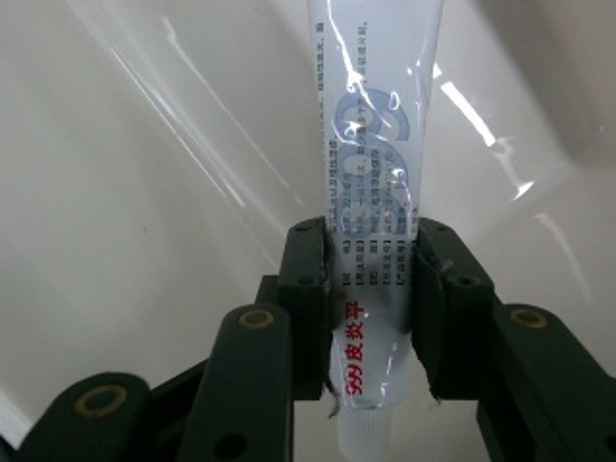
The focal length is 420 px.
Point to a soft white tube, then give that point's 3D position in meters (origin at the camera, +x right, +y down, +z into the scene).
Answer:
(370, 193), at (0.013, -0.008, 0.087)

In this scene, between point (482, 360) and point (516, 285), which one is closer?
point (482, 360)

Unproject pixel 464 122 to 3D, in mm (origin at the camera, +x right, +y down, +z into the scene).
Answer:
(65, -45, 169)

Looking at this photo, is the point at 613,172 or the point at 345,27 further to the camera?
the point at 613,172

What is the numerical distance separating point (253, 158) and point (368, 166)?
0.355 ft

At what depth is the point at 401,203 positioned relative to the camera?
0.087 m

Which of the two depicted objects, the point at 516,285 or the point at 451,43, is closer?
the point at 451,43

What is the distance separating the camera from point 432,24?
78 mm

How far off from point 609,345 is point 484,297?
10.4 cm

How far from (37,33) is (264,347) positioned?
0.155 metres

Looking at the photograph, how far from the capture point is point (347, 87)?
0.267 feet

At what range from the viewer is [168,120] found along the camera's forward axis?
186 mm

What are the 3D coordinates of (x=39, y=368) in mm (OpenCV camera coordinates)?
(-55, 28, 89)

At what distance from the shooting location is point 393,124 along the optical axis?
3.26 inches

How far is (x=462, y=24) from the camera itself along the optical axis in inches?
6.31

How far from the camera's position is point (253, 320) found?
7.3cm

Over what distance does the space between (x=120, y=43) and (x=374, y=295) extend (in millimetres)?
158

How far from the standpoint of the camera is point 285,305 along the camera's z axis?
78 mm
